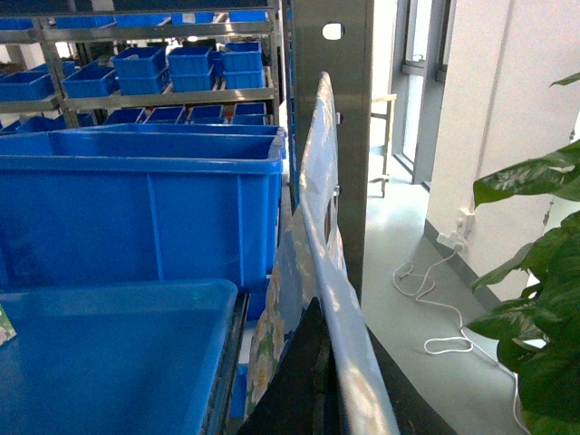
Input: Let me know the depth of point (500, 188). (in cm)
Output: About 91.9 cm.
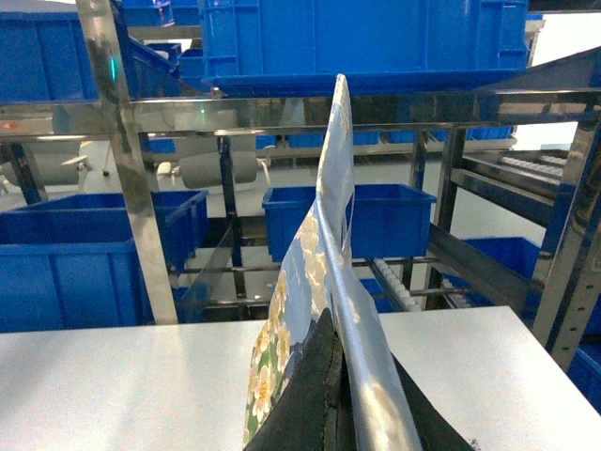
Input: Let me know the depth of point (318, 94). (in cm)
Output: About 50.7 cm.
